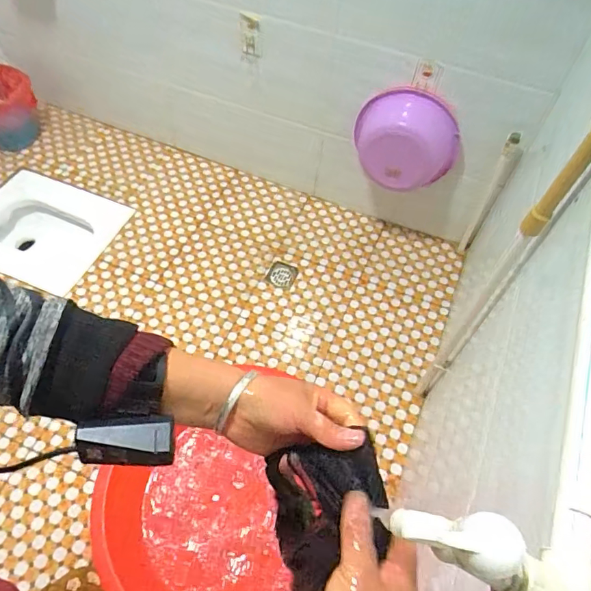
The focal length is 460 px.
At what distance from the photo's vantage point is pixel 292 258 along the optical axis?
62.14 inches

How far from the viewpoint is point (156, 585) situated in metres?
0.994

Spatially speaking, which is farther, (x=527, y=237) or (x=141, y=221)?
(x=141, y=221)

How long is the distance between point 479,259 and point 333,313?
53.6 centimetres

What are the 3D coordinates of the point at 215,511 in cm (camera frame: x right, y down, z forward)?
(-19.4, 52.4, 109.3)

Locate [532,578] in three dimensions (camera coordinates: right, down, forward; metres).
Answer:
(0.145, 0.173, 0.279)

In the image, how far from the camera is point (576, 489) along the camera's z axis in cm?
32.4

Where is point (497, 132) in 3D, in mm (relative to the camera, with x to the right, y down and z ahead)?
(534, -431, 1254)

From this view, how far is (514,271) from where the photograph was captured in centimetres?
82.4

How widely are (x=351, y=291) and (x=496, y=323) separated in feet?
1.451

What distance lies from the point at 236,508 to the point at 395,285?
848 mm

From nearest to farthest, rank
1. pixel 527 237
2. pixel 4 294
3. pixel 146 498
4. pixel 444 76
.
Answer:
pixel 4 294 → pixel 527 237 → pixel 146 498 → pixel 444 76

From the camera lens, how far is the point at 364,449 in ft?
1.197

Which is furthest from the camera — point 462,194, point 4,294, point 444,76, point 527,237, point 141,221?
point 141,221

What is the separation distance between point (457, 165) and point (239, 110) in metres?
0.736

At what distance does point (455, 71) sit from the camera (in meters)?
1.202

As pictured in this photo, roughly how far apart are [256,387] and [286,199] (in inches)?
54.91

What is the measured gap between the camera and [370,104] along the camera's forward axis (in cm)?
132.7

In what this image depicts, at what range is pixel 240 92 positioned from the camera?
1.516m

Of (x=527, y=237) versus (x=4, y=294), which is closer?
(x=4, y=294)

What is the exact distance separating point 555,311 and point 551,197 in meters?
0.695

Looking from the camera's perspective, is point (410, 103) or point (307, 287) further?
point (307, 287)

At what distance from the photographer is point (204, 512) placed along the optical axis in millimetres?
1090
